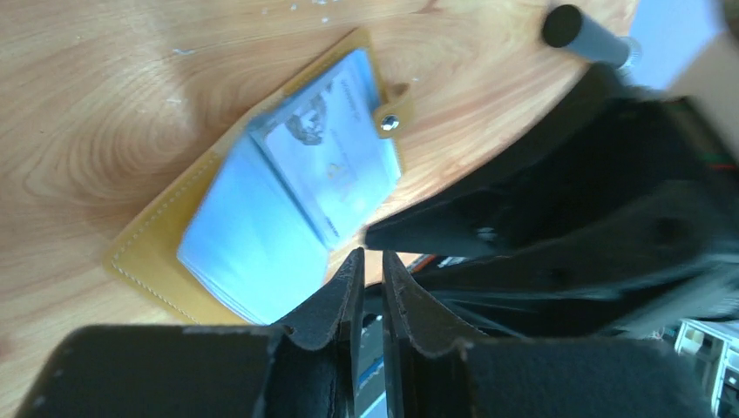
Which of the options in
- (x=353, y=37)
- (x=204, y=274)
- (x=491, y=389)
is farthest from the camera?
(x=353, y=37)

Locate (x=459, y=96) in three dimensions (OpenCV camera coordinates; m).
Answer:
(0.064, -0.089, 0.288)

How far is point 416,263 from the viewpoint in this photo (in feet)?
1.082

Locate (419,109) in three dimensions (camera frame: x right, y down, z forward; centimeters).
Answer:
(2.9, -7.1, 25.7)

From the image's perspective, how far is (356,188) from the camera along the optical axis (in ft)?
0.723

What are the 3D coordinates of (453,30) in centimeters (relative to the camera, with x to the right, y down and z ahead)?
(5.2, -12.3, 25.1)

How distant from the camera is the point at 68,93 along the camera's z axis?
0.389 feet

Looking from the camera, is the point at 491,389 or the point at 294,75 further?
the point at 294,75

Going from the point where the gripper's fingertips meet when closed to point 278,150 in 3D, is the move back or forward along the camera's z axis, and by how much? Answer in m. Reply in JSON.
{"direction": "forward", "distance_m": 0.021}

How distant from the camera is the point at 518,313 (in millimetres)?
145

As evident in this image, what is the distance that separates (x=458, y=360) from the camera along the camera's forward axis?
0.036 m

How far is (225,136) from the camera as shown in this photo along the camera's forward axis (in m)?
0.158

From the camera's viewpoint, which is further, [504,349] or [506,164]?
[506,164]

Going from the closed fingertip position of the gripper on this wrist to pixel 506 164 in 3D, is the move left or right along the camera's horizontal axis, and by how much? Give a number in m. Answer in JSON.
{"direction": "right", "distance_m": 0.054}

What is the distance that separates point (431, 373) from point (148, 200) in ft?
0.477

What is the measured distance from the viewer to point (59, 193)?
0.416 feet

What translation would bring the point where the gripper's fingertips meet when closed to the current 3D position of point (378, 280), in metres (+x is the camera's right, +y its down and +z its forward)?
(0.003, 0.037, 0.155)

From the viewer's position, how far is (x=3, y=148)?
11.3cm

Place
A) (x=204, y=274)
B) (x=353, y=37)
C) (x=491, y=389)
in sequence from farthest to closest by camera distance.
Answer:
1. (x=353, y=37)
2. (x=204, y=274)
3. (x=491, y=389)

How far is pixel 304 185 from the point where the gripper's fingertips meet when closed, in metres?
0.062

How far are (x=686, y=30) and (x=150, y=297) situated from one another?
0.745 metres

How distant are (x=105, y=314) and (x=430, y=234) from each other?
5.63 inches

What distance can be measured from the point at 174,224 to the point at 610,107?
171 mm

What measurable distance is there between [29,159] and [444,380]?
0.144m

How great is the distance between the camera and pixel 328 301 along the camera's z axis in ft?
0.300

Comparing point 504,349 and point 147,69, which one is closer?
point 504,349

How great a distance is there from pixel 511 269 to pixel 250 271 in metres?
0.109
